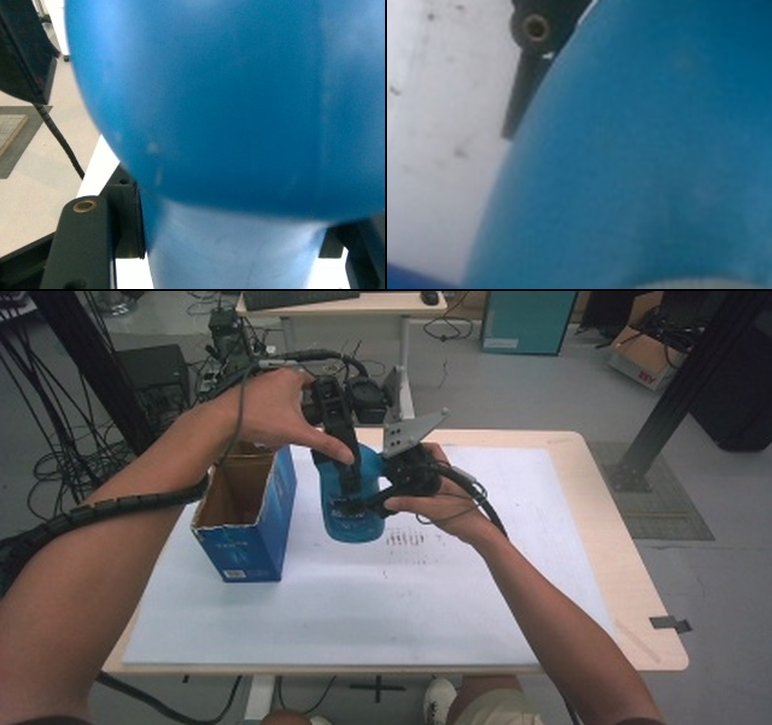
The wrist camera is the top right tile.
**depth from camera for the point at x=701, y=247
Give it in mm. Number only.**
71

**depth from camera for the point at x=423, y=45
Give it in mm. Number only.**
356

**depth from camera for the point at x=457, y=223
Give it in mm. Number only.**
365

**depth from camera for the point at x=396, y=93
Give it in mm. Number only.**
360

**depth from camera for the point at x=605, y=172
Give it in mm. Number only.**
76

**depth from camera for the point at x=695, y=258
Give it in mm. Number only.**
71

